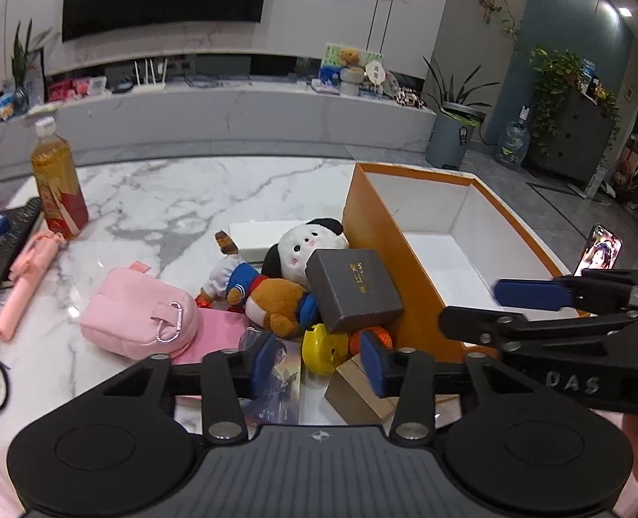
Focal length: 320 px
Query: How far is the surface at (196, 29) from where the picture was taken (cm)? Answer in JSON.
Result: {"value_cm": 140.1}
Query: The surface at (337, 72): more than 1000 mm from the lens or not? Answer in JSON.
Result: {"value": true}
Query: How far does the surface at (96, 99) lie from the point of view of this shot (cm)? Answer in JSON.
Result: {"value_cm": 133.5}
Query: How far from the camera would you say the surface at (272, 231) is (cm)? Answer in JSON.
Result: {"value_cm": 41.0}
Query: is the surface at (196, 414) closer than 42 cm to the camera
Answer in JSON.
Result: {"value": true}
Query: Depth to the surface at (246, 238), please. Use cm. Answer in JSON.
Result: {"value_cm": 39.0}
